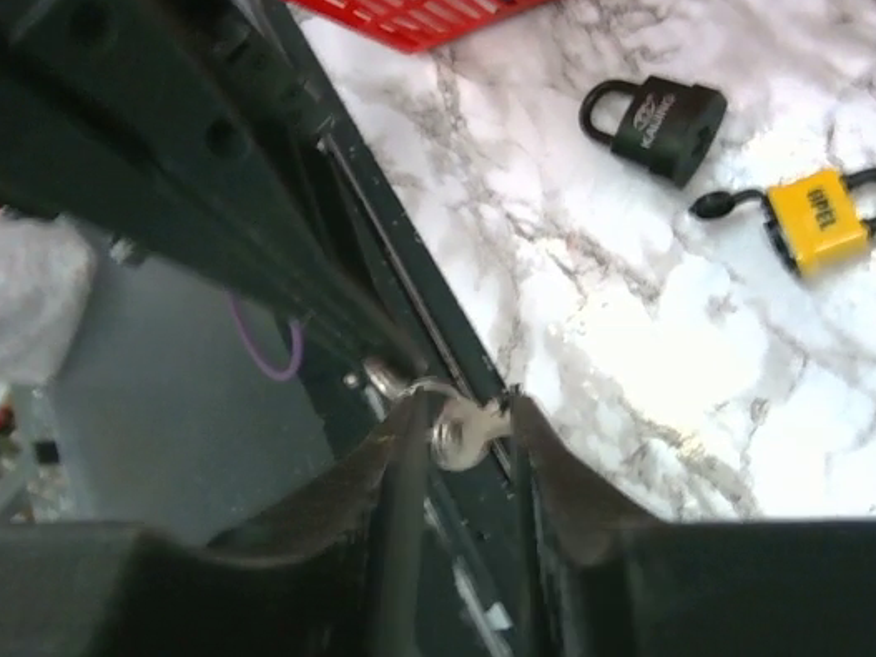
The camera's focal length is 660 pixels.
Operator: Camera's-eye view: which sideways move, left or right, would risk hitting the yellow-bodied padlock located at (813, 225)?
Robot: right
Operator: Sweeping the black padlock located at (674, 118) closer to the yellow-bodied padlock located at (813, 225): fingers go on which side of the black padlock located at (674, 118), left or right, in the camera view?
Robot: left
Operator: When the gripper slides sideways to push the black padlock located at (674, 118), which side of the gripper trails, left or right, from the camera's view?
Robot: left
